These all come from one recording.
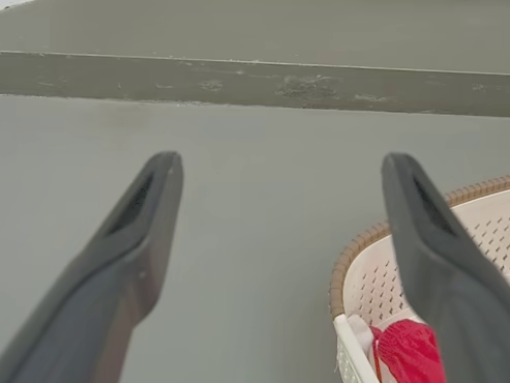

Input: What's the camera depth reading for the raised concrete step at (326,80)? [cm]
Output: 66.7 cm
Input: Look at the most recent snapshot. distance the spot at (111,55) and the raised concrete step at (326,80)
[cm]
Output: 28.9 cm
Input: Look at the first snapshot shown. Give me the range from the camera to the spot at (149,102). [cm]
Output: 71.5 cm
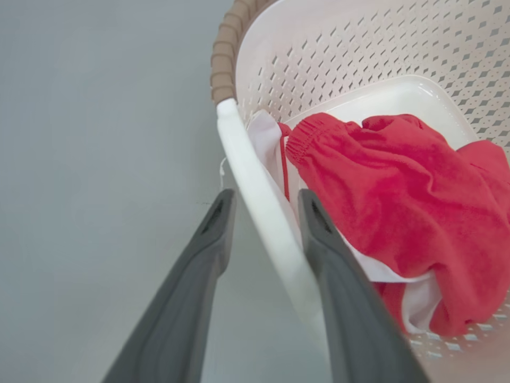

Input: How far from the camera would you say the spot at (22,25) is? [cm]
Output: 24.7 cm
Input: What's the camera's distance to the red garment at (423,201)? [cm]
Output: 13.8 cm
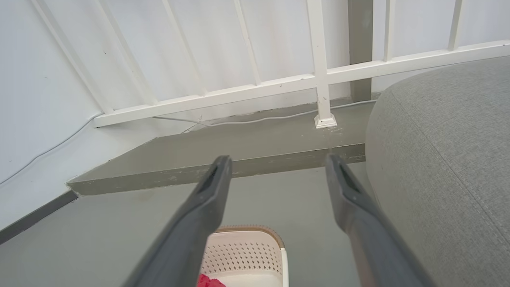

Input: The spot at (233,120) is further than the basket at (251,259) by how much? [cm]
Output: 50.0 cm
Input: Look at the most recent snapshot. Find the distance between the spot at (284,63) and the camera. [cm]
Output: 91.6 cm
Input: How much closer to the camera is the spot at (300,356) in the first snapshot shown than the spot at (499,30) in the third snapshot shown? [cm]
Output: 11.8 cm
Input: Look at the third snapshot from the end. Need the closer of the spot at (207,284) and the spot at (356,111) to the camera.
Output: the spot at (207,284)
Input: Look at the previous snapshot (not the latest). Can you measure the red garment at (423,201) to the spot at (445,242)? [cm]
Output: 2.3 cm
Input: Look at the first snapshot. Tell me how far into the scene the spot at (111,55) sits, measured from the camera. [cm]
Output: 66.8 cm
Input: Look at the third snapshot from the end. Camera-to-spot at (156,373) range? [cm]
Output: 48.1 cm
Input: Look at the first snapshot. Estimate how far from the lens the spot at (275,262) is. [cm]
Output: 55.3 cm
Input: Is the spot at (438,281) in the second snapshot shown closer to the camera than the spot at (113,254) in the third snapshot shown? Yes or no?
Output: yes
